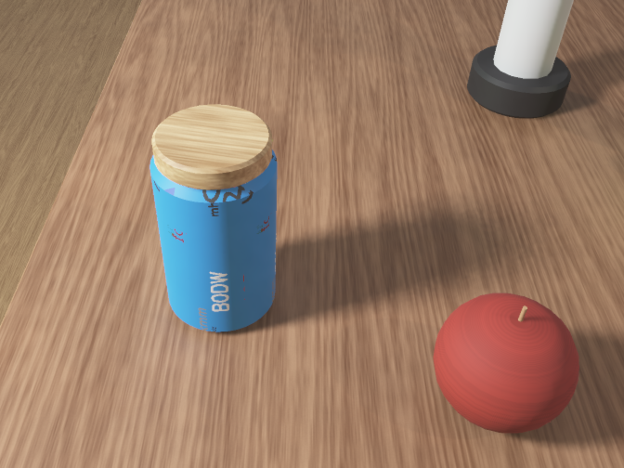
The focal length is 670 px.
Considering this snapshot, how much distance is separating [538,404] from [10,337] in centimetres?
33.3

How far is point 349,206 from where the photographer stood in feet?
1.839

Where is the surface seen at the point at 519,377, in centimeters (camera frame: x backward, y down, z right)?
(-36.2, 7.7, 11.1)

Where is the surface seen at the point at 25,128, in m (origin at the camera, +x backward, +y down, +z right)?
(-1.809, -0.287, -0.781)

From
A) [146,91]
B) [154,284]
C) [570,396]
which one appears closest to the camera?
[570,396]

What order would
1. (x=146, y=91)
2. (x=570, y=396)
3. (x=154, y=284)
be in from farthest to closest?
(x=146, y=91), (x=154, y=284), (x=570, y=396)

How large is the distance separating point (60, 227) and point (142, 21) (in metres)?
0.368

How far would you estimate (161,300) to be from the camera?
0.474 m

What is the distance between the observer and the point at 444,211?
22.12 inches

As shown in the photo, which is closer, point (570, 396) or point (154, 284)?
point (570, 396)

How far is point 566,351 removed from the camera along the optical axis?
37.4 cm

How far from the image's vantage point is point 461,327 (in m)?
0.385

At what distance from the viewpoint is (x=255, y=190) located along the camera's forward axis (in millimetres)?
382

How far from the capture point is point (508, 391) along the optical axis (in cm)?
36.3

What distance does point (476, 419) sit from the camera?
383 mm

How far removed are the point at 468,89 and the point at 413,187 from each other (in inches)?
6.92

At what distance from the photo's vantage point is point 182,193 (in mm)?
374

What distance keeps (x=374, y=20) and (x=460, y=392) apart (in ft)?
1.860

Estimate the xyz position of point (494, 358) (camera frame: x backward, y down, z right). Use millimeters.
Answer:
(-366, 67, 98)

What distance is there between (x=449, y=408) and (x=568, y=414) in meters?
0.074

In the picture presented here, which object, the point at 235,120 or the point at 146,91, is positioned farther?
the point at 146,91

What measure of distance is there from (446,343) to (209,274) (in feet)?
0.482
